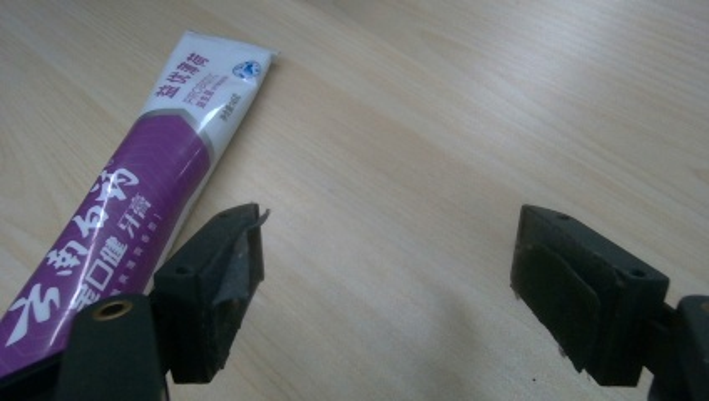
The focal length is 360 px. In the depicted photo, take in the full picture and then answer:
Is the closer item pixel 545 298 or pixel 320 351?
pixel 545 298

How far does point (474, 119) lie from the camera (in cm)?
17.6

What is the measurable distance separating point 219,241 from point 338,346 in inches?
2.62

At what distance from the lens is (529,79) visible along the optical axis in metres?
0.192

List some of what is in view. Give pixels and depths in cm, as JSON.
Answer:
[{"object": "toothpaste", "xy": [126, 208], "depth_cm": 11.2}]

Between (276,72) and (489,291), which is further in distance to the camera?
(276,72)

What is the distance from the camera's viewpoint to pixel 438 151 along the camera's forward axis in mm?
165

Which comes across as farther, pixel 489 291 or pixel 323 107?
pixel 323 107

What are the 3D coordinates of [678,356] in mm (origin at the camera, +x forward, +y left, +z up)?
(59, -53, -26)

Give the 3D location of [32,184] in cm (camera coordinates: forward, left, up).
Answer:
(14.7, 13.1, 0.6)

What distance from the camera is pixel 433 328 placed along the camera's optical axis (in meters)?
0.126

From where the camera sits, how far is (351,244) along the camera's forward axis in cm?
14.0

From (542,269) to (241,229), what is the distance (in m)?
0.069

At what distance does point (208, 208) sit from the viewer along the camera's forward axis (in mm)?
145

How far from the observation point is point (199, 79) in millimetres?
154

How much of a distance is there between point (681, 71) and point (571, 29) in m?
0.062

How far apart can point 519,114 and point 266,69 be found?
125 millimetres

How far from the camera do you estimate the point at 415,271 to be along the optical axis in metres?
0.136
